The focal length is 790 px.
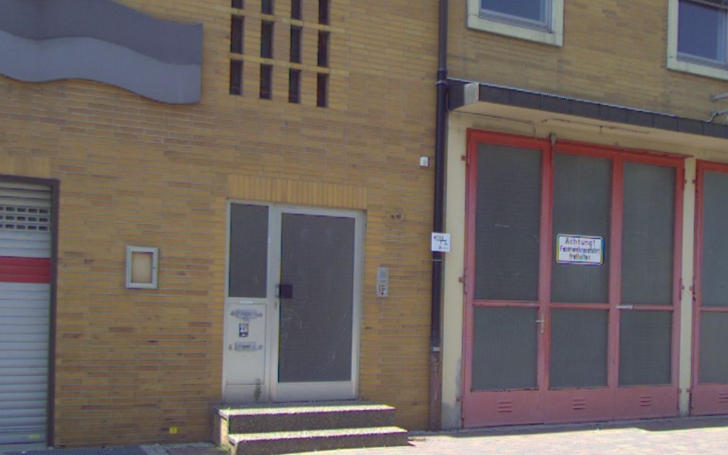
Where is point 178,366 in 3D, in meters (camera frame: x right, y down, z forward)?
(-1.87, 1.34, 7.84)

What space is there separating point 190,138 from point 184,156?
20cm

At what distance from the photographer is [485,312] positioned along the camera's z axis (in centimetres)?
962

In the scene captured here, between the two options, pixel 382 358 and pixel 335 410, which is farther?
pixel 382 358

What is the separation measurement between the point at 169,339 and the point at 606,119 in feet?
19.5

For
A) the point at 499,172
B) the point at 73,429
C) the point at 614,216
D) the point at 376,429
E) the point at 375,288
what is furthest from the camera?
the point at 614,216

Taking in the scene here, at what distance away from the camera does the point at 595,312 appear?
34.1 ft

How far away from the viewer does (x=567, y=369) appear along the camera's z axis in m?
10.1

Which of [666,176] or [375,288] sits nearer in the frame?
[375,288]

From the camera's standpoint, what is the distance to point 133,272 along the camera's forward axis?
7760mm

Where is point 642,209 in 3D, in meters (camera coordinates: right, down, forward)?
(3.74, -0.22, 10.80)

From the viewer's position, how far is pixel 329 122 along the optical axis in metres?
8.76

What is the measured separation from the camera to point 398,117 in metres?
9.19

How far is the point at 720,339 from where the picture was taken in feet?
37.4

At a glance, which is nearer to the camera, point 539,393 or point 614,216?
point 539,393

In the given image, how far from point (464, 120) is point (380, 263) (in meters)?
1.99

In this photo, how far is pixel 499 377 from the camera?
379 inches

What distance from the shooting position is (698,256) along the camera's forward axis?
11.3 m

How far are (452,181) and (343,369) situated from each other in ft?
8.20

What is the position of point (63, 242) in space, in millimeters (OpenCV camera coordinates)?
(-2849, 136, 7440)

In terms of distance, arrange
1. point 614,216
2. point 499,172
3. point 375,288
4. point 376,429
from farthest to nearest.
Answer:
point 614,216 → point 499,172 → point 375,288 → point 376,429

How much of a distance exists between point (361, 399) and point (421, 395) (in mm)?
905

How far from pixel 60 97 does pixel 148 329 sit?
227cm
